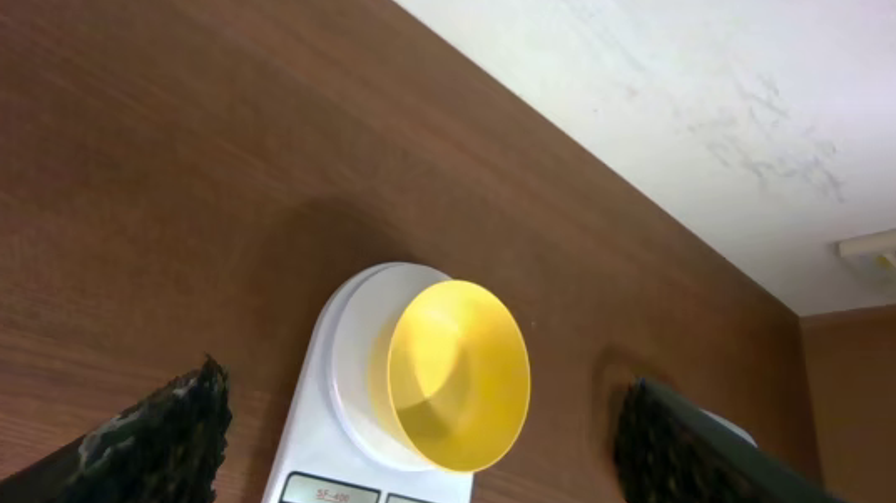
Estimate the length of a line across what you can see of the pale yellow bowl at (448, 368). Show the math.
Physical span ≈ 11.2 cm
Edges: (398, 320), (516, 438)
Span in the image = √((516 − 398)² + (438 − 320)²) = 167 px
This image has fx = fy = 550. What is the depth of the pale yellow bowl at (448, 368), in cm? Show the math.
Depth = focal length × physical span / span in the image = 550 × 11.2 / 167 = 36.9 cm
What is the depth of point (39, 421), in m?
0.277
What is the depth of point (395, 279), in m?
0.393
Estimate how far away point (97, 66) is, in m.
0.345
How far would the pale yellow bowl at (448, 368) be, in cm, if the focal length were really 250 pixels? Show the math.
Depth = focal length × physical span / span in the image = 250 × 11.2 / 167 = 16.8 cm
